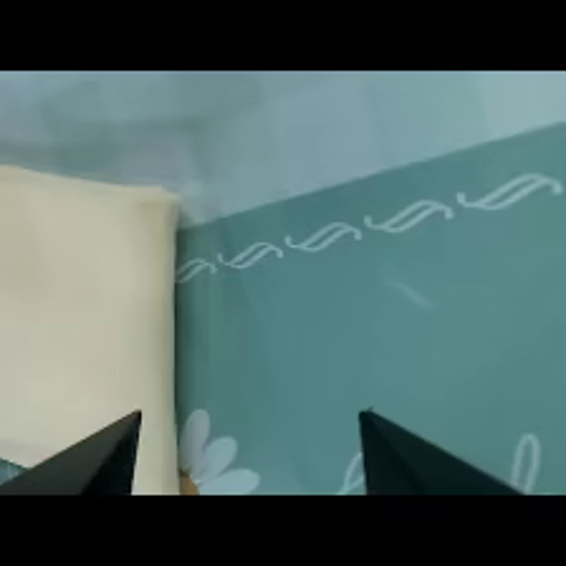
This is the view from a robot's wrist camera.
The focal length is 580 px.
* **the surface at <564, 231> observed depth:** 20.3cm.
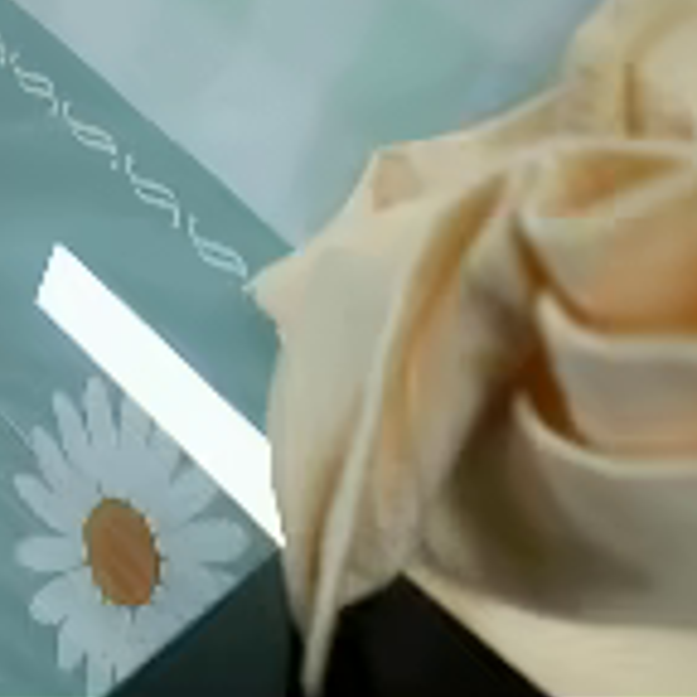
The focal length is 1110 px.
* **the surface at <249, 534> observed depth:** 37.6cm.
